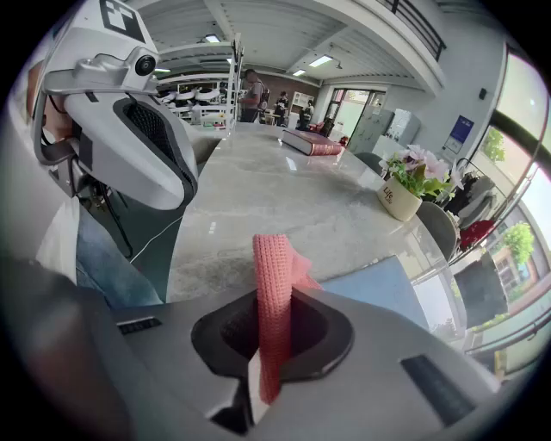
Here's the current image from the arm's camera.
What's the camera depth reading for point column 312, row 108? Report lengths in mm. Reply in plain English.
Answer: Depth: 4221 mm.
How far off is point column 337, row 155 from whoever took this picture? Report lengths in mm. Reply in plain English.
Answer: 532 mm.
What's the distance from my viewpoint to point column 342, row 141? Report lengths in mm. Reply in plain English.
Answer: The camera is 3743 mm from point column 342, row 141.
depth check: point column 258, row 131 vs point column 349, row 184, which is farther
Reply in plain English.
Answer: Point column 258, row 131.
